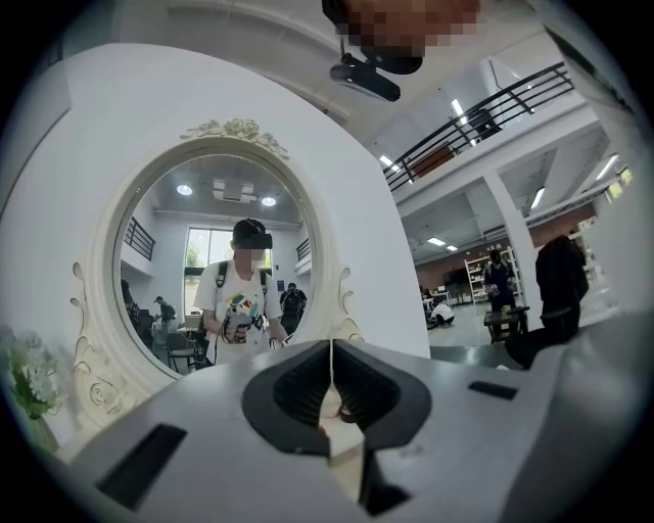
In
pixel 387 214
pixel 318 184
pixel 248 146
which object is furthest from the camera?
pixel 387 214

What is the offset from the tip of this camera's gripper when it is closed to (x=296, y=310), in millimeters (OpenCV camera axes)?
(-81, 52, 218)

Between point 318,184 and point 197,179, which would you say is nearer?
point 197,179

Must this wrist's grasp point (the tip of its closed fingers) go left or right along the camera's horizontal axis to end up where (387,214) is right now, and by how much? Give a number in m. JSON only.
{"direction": "right", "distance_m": 0.312}

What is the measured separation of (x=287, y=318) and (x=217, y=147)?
47.2cm

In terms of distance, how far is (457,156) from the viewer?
1820 mm

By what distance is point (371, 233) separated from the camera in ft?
1.912

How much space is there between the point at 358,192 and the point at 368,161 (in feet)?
1.596

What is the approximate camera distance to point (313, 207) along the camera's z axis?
400mm

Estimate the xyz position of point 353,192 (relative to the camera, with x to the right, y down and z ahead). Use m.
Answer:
(0.096, -0.288, 0.589)

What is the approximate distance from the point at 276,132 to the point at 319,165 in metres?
0.185

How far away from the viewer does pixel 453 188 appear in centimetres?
204.5

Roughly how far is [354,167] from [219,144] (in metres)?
0.609

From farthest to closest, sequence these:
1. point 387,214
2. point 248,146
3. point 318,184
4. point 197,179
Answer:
point 387,214, point 318,184, point 248,146, point 197,179

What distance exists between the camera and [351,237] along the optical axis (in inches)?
18.80

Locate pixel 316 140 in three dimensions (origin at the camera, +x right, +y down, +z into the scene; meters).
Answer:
(-0.056, -0.519, 0.545)

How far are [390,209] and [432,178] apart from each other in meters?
2.358

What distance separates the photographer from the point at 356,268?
0.449 m

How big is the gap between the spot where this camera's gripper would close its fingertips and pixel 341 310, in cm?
26.6

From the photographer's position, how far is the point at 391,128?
317.1 centimetres

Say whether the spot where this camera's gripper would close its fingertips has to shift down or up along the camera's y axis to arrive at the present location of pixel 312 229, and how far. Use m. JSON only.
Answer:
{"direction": "up", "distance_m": 0.143}

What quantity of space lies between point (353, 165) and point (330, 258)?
1.939ft

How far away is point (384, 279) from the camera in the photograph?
549mm

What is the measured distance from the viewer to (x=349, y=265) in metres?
0.433

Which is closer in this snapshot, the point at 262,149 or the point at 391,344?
the point at 262,149

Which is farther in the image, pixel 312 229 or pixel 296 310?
pixel 312 229

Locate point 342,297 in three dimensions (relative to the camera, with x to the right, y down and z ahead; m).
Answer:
(0.033, 0.088, 0.378)
